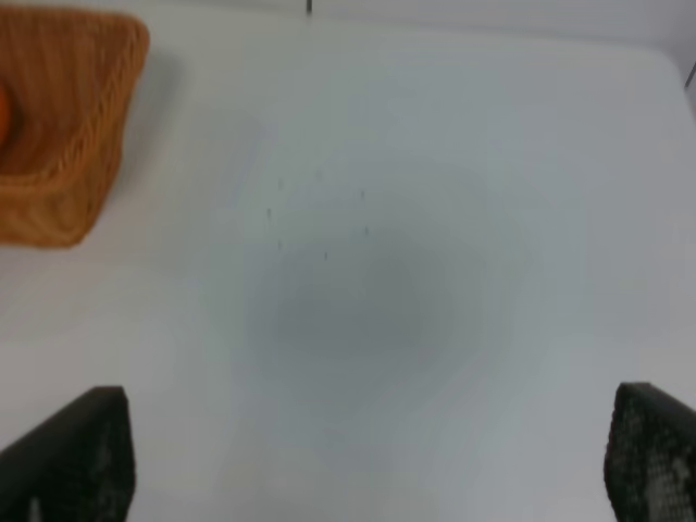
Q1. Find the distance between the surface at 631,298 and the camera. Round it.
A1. I'd estimate 47 centimetres.

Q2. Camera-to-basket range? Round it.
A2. The depth is 55 centimetres.

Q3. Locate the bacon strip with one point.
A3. The camera can't see the bacon strip from here.

